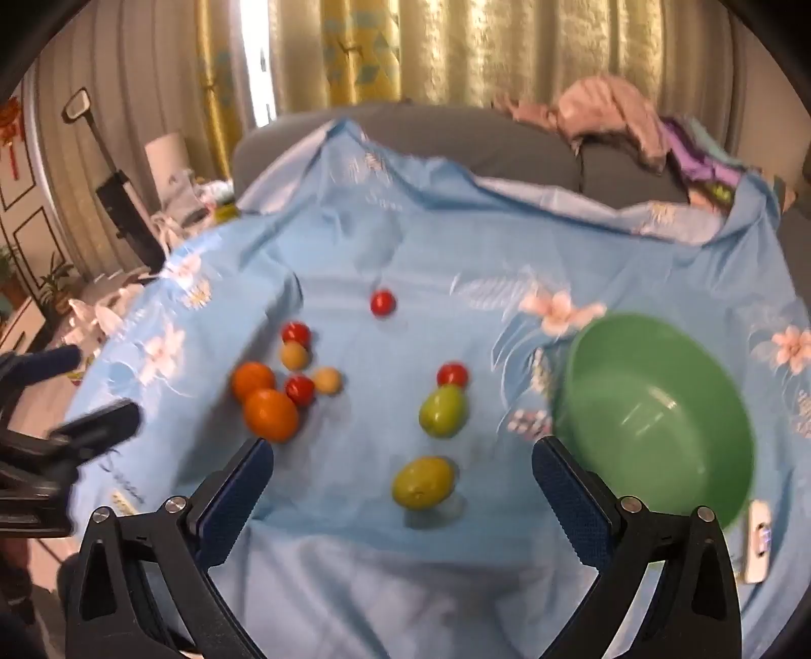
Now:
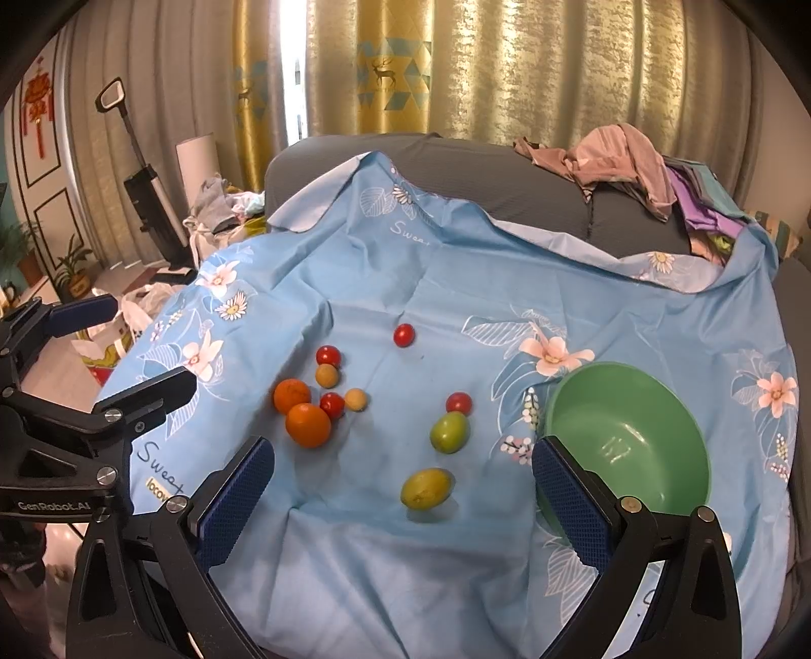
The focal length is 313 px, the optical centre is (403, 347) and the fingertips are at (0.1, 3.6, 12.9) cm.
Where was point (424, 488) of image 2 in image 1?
[420, 483]
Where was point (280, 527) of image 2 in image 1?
[242, 543]
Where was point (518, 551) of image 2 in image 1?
[542, 558]
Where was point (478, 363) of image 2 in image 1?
[472, 327]
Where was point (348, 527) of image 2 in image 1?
[320, 542]
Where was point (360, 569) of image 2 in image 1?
[341, 593]
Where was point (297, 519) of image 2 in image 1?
[259, 534]
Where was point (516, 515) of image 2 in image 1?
[536, 511]
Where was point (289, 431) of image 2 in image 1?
[248, 423]
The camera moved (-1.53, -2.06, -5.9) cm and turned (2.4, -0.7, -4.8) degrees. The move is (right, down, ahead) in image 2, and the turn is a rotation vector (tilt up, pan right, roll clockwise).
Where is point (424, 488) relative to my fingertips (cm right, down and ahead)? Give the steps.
Same point in image 1: (420, 483)
Lens distortion: too large to triangulate
Depth ≈ 24.2 cm
Right of the camera ≈ 1.7 cm
Down from the camera ≈ 11.8 cm
From the fingertips = (right, down, depth) − fingertips = (1.7, 11.8, 24.2) − (0.1, 3.6, 12.9) = (1.6, 8.2, 11.3) cm
Between the fingers? no
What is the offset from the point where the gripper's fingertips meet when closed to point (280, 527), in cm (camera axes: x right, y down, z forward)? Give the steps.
Same point in image 1: (242, 543)
Lens distortion: too large to triangulate
Depth ≈ 21.4 cm
Right of the camera ≈ -10.2 cm
Down from the camera ≈ 14.9 cm
From the fingertips = (right, down, depth) − fingertips = (-10.2, 14.9, 21.4) − (0.1, 3.6, 12.9) = (-10.3, 11.3, 8.5) cm
Between the fingers? no
